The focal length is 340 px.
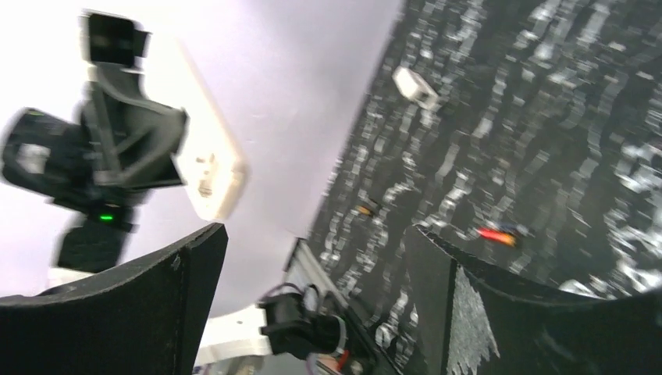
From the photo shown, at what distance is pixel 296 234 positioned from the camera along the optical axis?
85.3 cm

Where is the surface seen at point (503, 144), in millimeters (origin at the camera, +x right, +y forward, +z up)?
(215, 420, 58)

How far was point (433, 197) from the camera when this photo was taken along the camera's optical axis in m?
0.50

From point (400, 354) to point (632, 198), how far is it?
12.66 inches

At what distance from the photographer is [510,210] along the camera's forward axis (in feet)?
1.26

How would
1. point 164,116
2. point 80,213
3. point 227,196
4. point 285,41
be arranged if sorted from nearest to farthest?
point 227,196, point 164,116, point 80,213, point 285,41

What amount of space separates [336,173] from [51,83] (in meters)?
0.57

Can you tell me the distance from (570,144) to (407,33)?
1.534ft

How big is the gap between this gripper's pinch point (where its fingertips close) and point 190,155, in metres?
0.11

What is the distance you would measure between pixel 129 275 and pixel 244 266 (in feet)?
2.54

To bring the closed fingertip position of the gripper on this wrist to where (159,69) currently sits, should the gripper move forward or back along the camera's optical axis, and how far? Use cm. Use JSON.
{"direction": "forward", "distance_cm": 8.0}

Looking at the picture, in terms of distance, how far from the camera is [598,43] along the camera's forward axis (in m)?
0.35

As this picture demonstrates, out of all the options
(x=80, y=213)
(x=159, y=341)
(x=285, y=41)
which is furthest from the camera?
(x=285, y=41)

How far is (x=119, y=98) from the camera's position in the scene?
23.9 centimetres

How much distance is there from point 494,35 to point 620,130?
0.25 meters

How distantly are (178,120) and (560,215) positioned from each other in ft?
1.16

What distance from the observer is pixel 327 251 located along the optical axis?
2.377ft

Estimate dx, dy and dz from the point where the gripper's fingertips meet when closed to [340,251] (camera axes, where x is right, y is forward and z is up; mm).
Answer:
(26, 529, -103)

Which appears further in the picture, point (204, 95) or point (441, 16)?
point (441, 16)

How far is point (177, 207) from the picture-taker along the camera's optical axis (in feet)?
2.38

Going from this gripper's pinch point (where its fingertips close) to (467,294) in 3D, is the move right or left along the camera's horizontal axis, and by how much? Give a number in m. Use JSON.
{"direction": "right", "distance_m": 0.042}

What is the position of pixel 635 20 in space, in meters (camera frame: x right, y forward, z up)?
(0.299, 0.330, 0.167)

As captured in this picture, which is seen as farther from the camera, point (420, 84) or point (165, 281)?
point (420, 84)

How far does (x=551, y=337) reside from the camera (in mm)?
54

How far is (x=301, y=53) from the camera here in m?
0.73

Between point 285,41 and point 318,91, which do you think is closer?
point 285,41

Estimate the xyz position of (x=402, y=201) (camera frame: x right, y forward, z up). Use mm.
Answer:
(116, 557, -17)
